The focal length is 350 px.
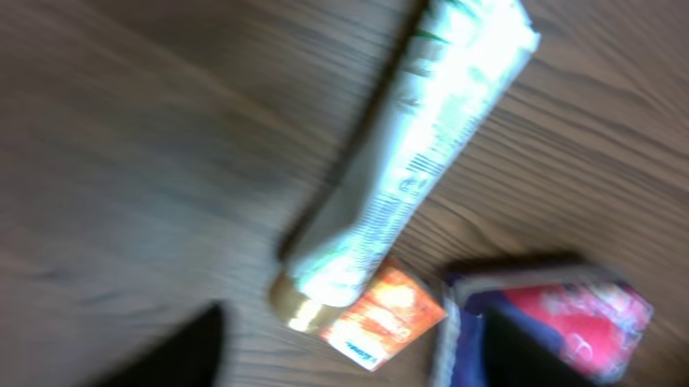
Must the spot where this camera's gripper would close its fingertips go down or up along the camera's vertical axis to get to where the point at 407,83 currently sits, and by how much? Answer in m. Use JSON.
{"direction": "up", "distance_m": 0.086}

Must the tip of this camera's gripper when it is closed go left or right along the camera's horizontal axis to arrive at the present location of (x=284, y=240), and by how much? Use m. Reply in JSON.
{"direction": "left", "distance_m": 0.040}

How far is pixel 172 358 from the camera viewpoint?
0.064 m

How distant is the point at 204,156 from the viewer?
0.670ft

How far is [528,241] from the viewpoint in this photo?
0.256m

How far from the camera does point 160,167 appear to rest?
0.204 metres

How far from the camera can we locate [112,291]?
0.235m

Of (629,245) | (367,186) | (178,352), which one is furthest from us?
(629,245)

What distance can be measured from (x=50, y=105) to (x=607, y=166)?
0.342 meters

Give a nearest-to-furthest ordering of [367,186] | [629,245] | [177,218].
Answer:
[367,186], [177,218], [629,245]

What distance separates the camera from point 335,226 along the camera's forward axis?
19.0 centimetres

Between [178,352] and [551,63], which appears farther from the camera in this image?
[551,63]

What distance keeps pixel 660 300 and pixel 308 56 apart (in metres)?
0.353

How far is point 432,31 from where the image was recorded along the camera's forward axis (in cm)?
15.6

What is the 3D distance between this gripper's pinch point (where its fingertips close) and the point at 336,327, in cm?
15.4

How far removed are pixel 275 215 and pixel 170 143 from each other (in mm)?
74

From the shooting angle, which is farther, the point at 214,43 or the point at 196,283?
the point at 196,283

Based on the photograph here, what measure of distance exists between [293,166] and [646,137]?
0.235 metres

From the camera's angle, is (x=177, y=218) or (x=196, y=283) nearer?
(x=177, y=218)

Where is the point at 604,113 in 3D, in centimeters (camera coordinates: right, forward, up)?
(16.5, 22.1, 5.2)

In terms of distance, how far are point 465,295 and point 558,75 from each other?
0.147 metres

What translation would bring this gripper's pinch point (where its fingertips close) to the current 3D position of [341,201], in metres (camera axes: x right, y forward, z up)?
(-0.001, 0.098, 0.030)

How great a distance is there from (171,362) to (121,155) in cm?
17.6

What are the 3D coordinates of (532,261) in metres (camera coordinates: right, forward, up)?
(0.142, 0.265, -0.051)

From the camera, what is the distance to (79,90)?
0.183 meters

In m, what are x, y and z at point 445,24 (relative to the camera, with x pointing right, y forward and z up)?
(0.044, 0.153, 0.075)

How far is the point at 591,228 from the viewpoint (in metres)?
0.258
